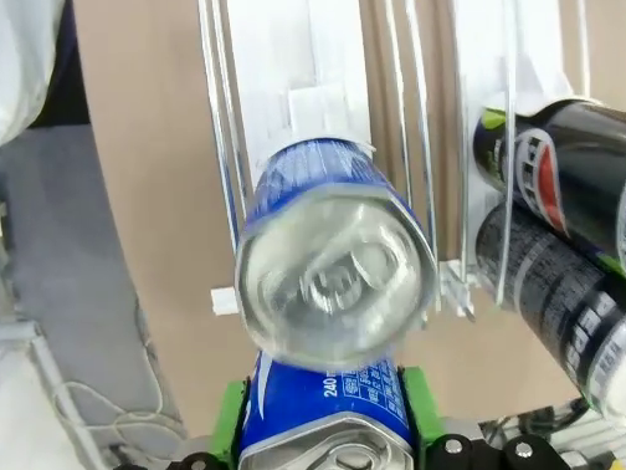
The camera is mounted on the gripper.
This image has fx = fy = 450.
Would you say the spot at pixel (x=54, y=170) or the blue can at (x=326, y=432) is farther from the camera? the spot at pixel (x=54, y=170)
Check: the spot at pixel (x=206, y=410) nearer than 0.2 m to camera? Yes or no? no
Now determine: the spot at pixel (x=301, y=262) or the spot at pixel (x=114, y=362), which is farther from the camera? the spot at pixel (x=114, y=362)
How far away from the viewer does the spot at pixel (x=20, y=465) sit? ~1.077 m
At what distance from the camera does the spot at pixel (x=54, y=310) appear? ~1.256 m
What's the distance from my viewpoint to the spot at pixel (x=30, y=230)? ~1.170 m
